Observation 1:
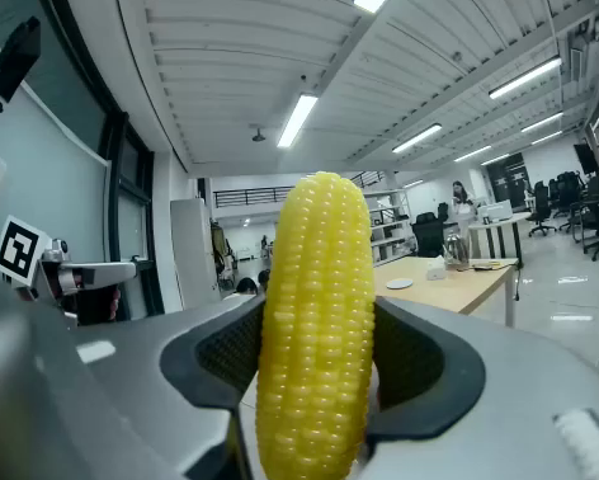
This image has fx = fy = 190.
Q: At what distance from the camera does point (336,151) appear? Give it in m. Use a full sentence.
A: In camera coordinates, point (336,151) has a depth of 3.90 m.
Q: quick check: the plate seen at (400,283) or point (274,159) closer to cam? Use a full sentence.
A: Comparing the plate seen at (400,283) and point (274,159), the smaller distance from the camera belongs to the plate seen at (400,283).
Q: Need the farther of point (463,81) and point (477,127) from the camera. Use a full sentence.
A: As for point (463,81) and point (477,127), the farther away is point (477,127).
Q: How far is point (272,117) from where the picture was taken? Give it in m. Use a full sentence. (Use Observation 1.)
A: Measured from the camera, point (272,117) is 2.37 m away.
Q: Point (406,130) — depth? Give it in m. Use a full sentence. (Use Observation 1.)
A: The range from the camera to point (406,130) is 2.75 m.
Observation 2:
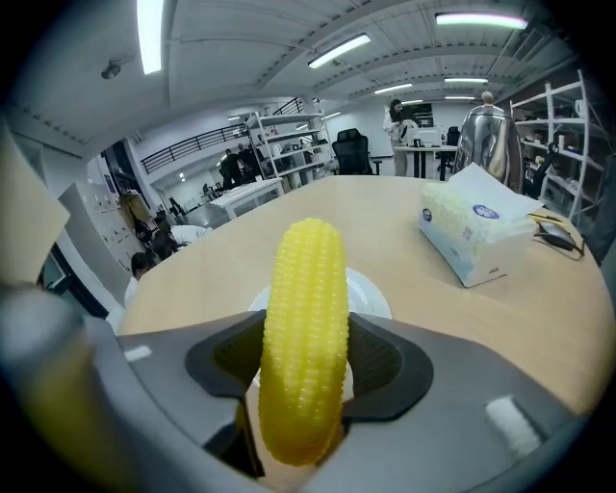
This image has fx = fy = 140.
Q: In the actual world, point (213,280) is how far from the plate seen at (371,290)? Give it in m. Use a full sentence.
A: The segment joining point (213,280) and the plate seen at (371,290) has a length of 0.27 m.
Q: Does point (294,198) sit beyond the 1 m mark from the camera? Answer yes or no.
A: No.
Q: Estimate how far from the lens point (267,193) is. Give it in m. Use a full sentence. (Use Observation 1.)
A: The image puts point (267,193) at a depth of 5.48 m.
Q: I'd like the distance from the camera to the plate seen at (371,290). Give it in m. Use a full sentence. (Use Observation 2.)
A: The plate seen at (371,290) is at a depth of 0.14 m.
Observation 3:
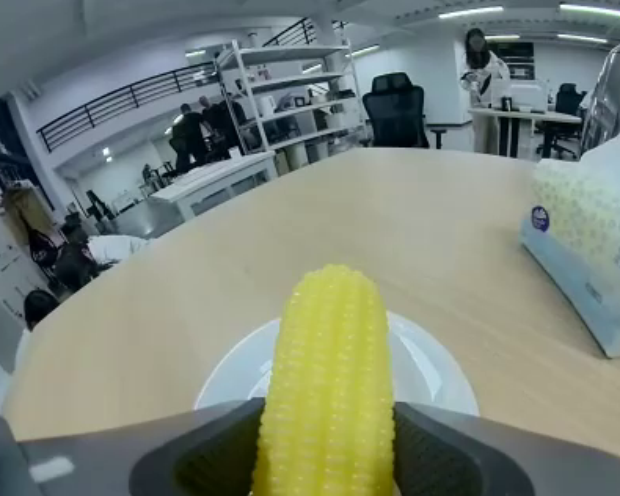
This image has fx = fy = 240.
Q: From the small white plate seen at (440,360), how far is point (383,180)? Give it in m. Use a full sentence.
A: From the small white plate seen at (440,360) to point (383,180) it is 0.36 m.
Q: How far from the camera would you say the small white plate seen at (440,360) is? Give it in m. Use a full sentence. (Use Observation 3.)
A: Looking through the camera, the small white plate seen at (440,360) is about 0.10 m away.
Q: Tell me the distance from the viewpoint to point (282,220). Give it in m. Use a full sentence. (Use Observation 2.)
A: The estimated depth of point (282,220) from the camera is 0.39 m.
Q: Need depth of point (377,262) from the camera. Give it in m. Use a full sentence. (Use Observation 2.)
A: Point (377,262) sits 0.18 m from the camera.
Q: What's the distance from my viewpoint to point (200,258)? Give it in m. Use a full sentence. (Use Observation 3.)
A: Looking through the camera, point (200,258) is about 0.33 m away.
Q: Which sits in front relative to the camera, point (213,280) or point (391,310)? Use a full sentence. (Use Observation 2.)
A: Of point (213,280) and point (391,310), the lower depth value goes to point (391,310).
